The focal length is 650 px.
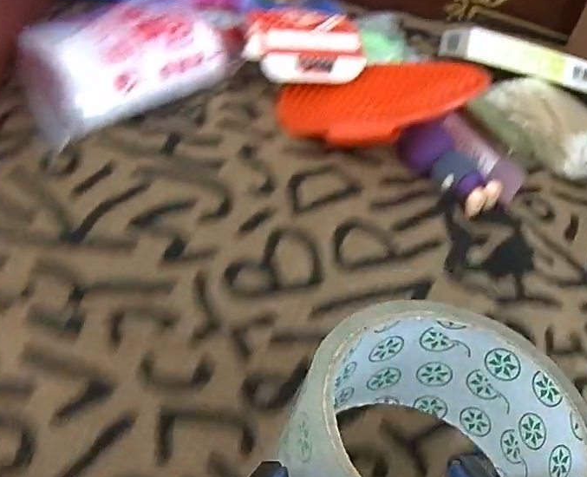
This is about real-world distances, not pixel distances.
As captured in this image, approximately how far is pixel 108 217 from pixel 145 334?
6.4cm

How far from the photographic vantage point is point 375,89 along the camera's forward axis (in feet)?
1.140

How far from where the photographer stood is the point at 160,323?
0.791 feet

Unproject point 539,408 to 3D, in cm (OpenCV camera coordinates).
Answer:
(7.4, 5.0, 18.0)

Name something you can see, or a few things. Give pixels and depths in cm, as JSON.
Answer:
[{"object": "cotton swab bag", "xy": [548, 130], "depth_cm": 37.3}]

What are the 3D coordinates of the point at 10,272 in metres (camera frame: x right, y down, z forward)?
(-0.113, 0.011, 0.241)

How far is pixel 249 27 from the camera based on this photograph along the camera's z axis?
1.158 feet

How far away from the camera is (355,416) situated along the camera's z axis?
0.228m

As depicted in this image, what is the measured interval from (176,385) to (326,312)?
0.071m

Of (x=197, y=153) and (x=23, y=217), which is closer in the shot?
(x=23, y=217)

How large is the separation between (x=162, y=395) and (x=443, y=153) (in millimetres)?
195

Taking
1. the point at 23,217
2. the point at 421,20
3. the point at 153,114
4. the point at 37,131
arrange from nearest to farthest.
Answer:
the point at 23,217
the point at 37,131
the point at 153,114
the point at 421,20

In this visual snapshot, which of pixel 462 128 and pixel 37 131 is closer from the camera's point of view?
pixel 37 131

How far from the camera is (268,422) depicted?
0.219 metres

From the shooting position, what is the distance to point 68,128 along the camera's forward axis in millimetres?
298

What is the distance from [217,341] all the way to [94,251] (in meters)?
0.066

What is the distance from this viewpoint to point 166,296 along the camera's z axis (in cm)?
25.1

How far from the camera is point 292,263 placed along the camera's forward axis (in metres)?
0.278
